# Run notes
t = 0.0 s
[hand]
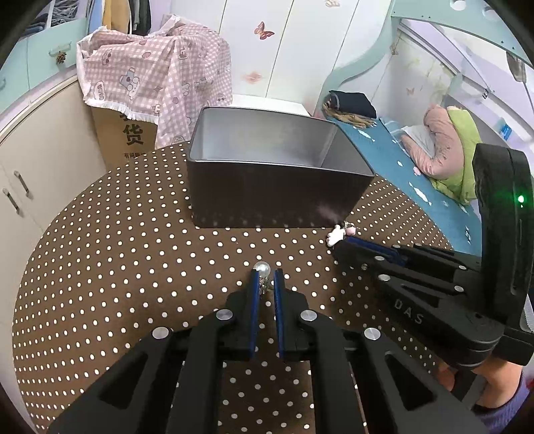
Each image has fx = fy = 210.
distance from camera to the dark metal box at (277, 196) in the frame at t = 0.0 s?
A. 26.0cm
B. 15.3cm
B. 15.3cm

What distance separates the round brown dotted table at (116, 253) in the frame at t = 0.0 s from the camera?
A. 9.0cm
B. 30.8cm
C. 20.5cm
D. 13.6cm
D. 13.6cm

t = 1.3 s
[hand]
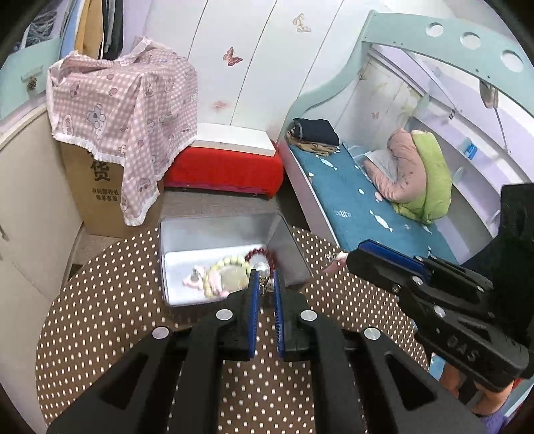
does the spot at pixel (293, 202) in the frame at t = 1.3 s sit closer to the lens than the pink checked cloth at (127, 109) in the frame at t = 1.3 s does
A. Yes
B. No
B. No

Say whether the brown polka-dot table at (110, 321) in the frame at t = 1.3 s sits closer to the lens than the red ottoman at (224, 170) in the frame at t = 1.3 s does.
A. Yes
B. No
A. Yes

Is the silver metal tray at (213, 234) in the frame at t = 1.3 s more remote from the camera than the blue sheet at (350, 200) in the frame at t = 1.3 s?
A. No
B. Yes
A. No

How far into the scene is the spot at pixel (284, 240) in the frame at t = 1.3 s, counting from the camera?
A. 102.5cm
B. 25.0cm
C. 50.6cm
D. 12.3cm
B. 25.0cm

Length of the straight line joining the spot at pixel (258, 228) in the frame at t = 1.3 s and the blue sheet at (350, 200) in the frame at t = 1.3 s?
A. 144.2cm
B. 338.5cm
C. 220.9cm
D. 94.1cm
D. 94.1cm

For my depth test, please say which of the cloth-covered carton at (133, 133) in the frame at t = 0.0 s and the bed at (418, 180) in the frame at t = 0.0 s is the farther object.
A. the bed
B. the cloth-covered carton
A. the bed

